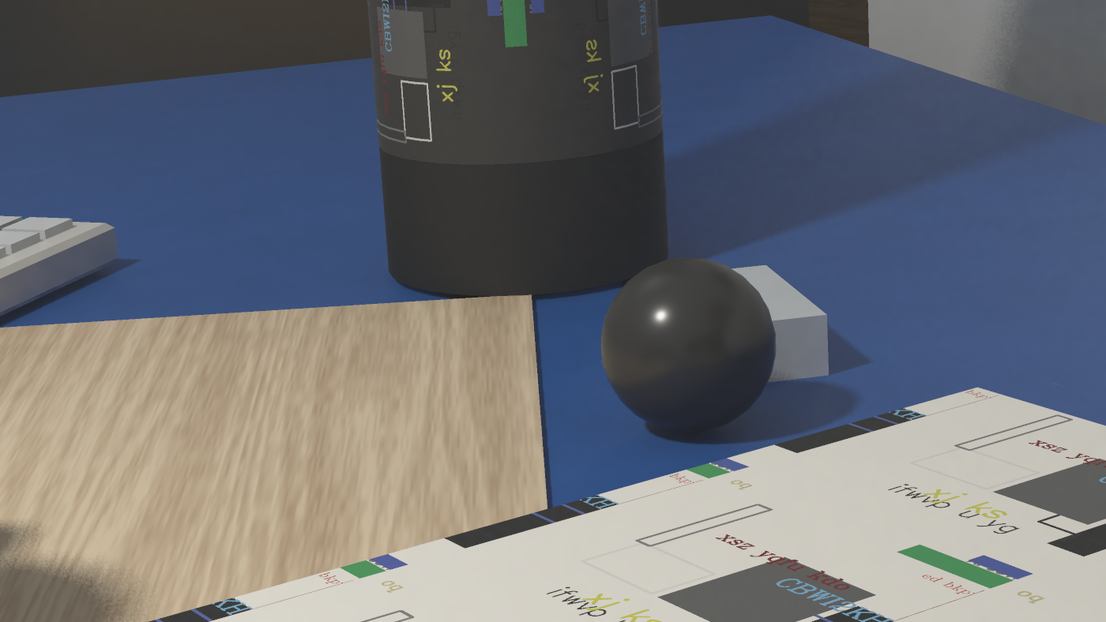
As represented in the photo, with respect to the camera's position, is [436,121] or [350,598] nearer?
[350,598]

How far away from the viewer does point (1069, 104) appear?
1.095 metres

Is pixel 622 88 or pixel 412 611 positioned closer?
pixel 412 611

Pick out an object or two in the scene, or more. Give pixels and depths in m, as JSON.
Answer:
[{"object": "ball", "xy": [688, 345], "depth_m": 0.592}]

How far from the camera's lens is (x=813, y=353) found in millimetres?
653

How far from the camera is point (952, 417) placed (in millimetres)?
515

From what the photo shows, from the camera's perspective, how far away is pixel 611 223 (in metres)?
0.749

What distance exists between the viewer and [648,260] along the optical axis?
2.504 feet

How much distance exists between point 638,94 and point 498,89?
46 millimetres

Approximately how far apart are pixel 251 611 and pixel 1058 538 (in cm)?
14.3

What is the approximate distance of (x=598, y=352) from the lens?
27.13 inches

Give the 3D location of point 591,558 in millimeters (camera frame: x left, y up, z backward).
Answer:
(-7, -44, -449)

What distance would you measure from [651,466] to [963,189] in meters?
0.299

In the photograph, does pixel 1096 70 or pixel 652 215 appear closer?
pixel 652 215

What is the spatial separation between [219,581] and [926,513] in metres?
0.157

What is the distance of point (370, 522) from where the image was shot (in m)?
0.561

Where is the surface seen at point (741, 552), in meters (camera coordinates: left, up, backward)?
(-0.034, -0.043, -0.448)

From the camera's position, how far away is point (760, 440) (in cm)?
60.7
